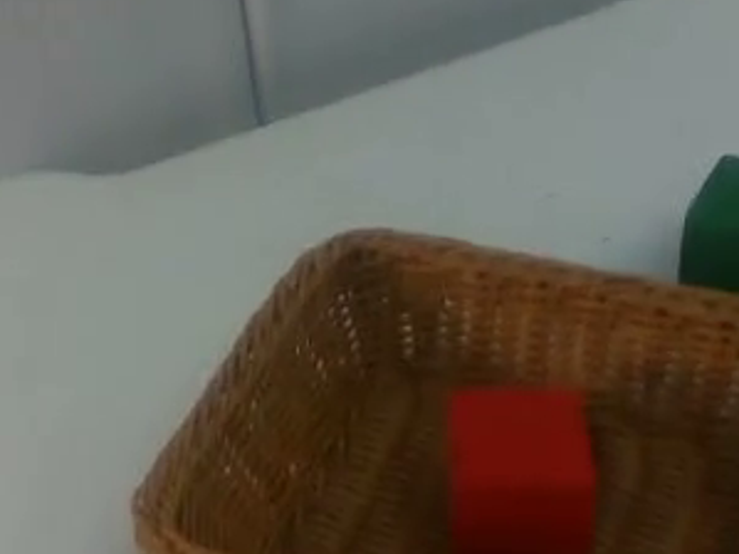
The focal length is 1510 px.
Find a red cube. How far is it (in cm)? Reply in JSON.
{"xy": [520, 458], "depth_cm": 51.9}
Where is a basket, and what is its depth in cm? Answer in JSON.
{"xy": [295, 495], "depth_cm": 57.5}
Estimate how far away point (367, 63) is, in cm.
83.2
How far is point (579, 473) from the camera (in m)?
0.513
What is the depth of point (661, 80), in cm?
79.3
